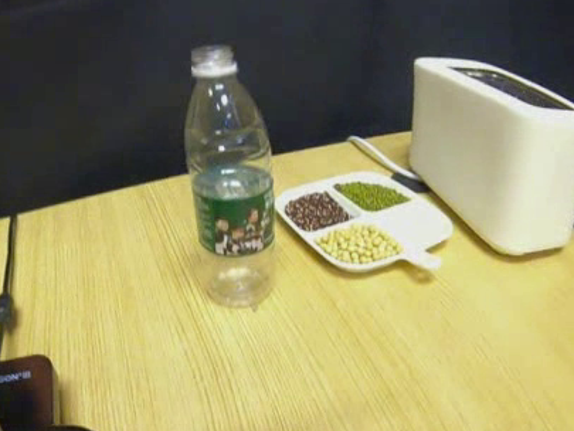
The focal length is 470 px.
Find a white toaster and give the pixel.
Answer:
(498, 155)

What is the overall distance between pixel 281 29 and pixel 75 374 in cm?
60.5

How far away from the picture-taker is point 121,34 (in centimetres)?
54.1

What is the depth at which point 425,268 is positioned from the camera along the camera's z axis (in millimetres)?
431

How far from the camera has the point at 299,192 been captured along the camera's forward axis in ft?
1.748

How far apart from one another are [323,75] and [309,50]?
5.3 centimetres

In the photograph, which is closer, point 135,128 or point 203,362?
point 203,362

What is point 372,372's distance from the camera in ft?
1.048

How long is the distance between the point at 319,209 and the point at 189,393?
27.2cm

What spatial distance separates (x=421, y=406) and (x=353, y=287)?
14.3 cm

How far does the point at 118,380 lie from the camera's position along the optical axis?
0.295 m

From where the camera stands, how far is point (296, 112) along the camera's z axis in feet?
2.390

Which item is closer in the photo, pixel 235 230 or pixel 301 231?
pixel 235 230

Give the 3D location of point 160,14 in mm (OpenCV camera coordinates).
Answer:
(-138, -314, 558)

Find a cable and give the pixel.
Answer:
(7, 311)

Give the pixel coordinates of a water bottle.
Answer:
(231, 177)

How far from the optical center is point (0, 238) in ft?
1.514

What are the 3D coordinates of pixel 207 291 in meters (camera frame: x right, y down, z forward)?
(-0.068, 0.074, 0.384)

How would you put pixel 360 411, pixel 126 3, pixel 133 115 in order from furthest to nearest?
pixel 133 115, pixel 126 3, pixel 360 411

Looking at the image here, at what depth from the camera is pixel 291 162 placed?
635 millimetres
